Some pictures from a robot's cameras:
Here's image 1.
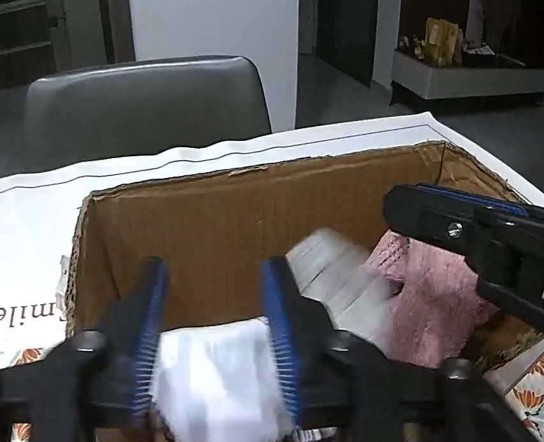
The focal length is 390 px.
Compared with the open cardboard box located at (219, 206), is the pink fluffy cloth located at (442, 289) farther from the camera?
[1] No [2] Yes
[1] No
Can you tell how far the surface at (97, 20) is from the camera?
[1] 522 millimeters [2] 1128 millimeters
[2] 1128 millimeters
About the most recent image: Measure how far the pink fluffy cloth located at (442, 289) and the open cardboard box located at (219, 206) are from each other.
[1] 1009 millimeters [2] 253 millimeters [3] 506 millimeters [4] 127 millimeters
[4] 127 millimeters
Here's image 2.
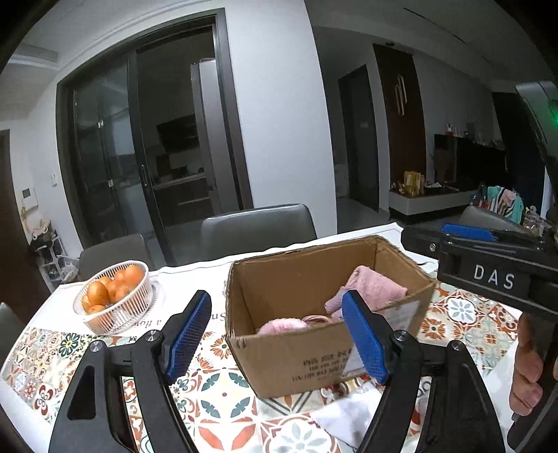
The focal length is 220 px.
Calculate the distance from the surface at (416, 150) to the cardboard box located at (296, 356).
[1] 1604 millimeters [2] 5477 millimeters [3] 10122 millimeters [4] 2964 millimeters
[4] 2964 millimeters
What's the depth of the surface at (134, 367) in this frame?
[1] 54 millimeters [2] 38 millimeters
[1] 54 millimeters
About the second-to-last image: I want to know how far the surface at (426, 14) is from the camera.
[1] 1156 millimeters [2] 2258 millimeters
[2] 2258 millimeters
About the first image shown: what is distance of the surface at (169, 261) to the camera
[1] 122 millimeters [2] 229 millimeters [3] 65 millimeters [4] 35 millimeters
[2] 229 millimeters
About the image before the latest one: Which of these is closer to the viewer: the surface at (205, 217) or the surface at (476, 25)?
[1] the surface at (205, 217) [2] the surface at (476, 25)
[1] the surface at (205, 217)
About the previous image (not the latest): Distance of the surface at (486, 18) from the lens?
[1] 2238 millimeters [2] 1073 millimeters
[1] 2238 millimeters
